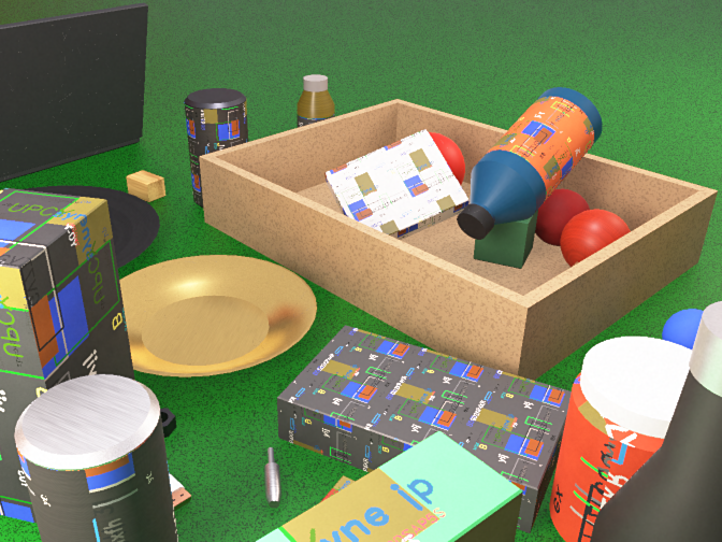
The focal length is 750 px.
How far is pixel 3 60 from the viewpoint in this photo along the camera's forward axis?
80.4cm

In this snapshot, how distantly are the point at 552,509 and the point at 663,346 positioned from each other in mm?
115

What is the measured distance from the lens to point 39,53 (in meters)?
0.831

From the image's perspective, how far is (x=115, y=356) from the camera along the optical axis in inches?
17.72

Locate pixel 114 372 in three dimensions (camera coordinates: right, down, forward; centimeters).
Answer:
(-15.0, 6.2, 45.1)

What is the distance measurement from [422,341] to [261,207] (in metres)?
0.214

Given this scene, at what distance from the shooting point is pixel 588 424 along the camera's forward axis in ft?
1.302

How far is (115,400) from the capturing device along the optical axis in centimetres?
35.3

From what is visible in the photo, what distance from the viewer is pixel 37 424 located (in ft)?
1.105

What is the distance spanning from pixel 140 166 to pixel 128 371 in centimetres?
53.3

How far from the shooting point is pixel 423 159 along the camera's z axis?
75.3 cm

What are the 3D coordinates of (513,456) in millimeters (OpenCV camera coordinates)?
(90, 110, 452)

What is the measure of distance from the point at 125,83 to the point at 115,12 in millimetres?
97

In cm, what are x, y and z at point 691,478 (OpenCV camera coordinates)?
(10.1, 6.3, 23.6)

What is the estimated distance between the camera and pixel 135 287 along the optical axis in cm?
64.8

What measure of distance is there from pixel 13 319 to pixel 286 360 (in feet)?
0.844

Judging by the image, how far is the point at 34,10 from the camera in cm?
186.6
